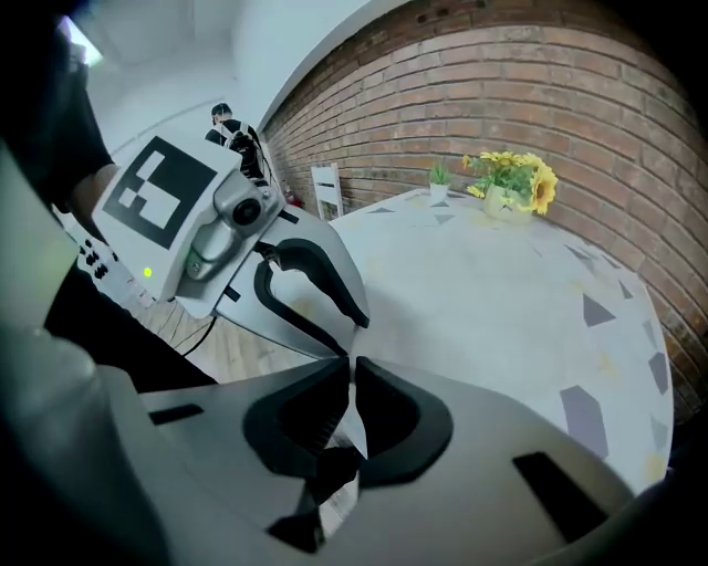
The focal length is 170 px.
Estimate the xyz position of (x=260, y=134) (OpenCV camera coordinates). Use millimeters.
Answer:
(-1217, -1843, 1580)

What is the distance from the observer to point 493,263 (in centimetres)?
22.0

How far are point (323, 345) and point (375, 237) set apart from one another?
255mm

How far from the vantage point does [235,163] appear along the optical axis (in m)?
0.075

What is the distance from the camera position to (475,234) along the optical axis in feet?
0.943

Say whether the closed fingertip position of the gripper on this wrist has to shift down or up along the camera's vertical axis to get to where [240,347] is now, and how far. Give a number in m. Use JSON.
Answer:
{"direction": "down", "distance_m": 0.446}

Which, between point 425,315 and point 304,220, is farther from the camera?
point 425,315

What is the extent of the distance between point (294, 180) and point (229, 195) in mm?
1852

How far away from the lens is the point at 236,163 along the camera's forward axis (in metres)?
0.075

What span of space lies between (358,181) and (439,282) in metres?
0.837

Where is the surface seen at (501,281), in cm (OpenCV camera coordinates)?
(20.4, 0.5, 19.1)

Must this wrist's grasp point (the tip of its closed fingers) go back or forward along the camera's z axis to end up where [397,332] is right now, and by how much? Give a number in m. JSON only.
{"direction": "forward", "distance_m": 0.061}

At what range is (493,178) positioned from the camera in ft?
0.944

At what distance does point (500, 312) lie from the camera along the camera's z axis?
6.24 inches

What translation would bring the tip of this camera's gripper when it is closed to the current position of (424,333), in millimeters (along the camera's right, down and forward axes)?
(78, 4, 55)

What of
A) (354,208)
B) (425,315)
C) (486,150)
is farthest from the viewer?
(354,208)

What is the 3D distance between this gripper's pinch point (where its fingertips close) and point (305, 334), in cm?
3.1

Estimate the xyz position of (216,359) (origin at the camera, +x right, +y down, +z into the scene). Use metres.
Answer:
(-1.020, 0.600, 0.948)

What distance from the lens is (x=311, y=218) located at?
124 mm

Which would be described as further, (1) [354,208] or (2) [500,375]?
(1) [354,208]

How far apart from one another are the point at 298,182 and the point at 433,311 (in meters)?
1.782

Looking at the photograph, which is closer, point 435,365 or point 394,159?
point 435,365

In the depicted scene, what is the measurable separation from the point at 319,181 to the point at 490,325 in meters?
1.227

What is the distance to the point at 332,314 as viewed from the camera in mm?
200

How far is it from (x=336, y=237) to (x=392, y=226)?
0.838ft

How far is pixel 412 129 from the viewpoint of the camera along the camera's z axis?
47.0 cm

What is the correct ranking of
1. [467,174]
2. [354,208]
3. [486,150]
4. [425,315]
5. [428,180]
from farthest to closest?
[354,208], [428,180], [467,174], [486,150], [425,315]
